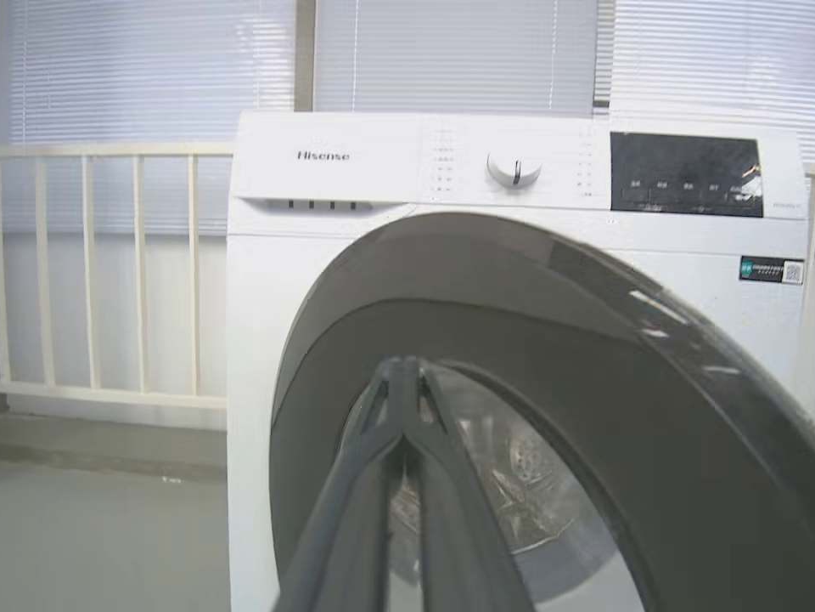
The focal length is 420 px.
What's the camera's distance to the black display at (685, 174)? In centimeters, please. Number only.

38.9

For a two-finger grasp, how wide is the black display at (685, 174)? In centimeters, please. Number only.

7.5

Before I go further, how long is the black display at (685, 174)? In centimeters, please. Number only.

14.2

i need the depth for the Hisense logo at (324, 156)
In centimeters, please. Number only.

41.0

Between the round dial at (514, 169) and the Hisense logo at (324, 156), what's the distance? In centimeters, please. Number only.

18.4

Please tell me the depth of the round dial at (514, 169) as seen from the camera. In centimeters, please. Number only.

38.8

